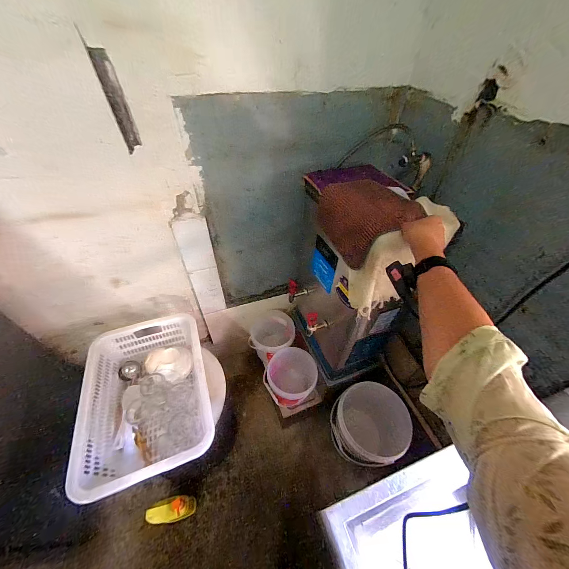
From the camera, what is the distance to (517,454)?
18.3 centimetres

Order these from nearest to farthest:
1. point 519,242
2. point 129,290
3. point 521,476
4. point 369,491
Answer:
point 521,476 → point 369,491 → point 519,242 → point 129,290

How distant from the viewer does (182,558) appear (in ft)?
3.452

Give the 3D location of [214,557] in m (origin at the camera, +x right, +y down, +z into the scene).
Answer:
(-0.308, 1.208, 1.071)

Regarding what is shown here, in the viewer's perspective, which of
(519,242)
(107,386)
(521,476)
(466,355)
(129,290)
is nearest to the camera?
(521,476)

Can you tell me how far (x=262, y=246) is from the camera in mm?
1144

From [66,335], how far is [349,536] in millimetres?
1310

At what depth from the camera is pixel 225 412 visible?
1355 millimetres

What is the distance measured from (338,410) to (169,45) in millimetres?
1410

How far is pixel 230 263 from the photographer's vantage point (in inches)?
44.24

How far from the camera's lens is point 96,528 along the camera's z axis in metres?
1.094

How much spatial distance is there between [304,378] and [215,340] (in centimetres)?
56.1

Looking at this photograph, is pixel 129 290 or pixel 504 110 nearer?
pixel 504 110

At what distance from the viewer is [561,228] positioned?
1.965 ft

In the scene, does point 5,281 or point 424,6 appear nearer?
point 424,6

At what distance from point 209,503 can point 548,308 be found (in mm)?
1528

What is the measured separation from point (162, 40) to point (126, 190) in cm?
41.3

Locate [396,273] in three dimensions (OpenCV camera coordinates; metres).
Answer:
(0.203, -0.020, 0.439)

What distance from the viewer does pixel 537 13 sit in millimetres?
544

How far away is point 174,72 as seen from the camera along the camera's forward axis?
632mm

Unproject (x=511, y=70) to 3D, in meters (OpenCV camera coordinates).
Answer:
(0.558, -0.527, 0.597)

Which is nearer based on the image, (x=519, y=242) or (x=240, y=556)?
(x=519, y=242)

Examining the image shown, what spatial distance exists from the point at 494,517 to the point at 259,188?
3.271 feet
